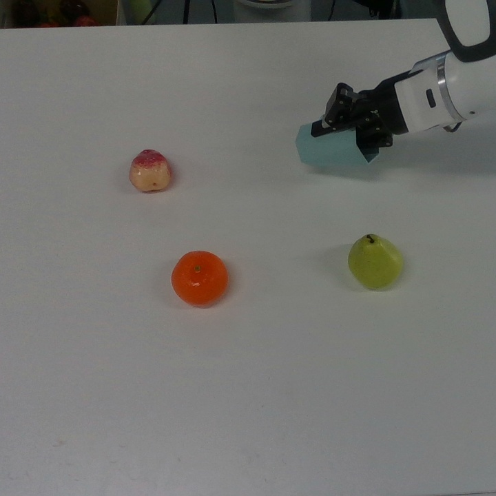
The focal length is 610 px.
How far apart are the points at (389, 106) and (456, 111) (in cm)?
8.7
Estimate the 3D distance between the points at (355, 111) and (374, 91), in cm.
3.8
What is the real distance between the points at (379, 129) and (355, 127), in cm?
4.0
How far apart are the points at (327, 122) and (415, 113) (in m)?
0.18
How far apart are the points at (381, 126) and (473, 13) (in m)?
0.21
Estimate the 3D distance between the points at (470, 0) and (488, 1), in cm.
1.9
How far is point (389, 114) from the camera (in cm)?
78.3
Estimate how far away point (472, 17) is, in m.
0.67
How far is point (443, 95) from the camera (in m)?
0.73
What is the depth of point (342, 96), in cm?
79.6
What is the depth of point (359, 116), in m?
0.82
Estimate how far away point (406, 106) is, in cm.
71.3
